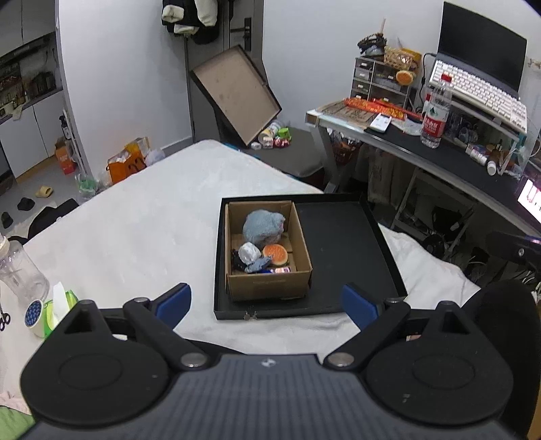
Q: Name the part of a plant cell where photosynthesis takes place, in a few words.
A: the chloroplast
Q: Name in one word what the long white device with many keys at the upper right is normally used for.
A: typing
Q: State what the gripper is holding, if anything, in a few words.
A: nothing
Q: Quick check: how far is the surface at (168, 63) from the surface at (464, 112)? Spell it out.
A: One thousand seven hundred ninety-three millimetres.
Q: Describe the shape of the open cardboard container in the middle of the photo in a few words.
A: rectangular box
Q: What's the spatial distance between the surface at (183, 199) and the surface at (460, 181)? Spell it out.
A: Seven hundred sixty-one millimetres.
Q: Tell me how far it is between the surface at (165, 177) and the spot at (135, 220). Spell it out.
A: Two hundred twenty-five millimetres.
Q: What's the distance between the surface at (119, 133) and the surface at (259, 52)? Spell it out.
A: One thousand fifty-three millimetres.
